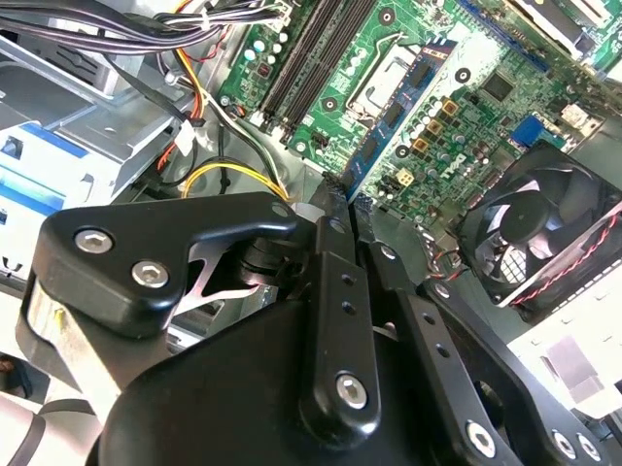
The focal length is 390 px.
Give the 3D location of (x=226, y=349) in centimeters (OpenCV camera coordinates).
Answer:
(-1.5, 2.2, 7.0)

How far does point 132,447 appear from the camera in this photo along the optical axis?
51 mm

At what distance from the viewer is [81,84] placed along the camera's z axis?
219mm

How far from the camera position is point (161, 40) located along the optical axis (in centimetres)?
22.2

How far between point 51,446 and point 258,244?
15.33 inches

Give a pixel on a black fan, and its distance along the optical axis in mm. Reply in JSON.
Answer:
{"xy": [538, 233], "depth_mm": 237}

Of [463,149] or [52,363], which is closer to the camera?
[52,363]

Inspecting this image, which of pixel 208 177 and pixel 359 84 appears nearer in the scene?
pixel 359 84

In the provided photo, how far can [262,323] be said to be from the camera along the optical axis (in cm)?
8.0

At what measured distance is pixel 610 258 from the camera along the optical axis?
206 mm

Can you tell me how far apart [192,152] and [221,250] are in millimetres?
269

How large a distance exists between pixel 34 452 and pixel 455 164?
1.493ft

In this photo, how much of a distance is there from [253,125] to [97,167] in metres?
0.158

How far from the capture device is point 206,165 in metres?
0.309

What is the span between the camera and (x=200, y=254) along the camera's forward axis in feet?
0.306

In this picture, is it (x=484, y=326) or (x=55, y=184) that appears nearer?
(x=484, y=326)

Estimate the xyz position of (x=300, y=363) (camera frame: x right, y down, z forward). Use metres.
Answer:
(-0.002, 0.025, 0.074)

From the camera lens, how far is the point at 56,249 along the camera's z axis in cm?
6.9

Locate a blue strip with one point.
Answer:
[395,120]
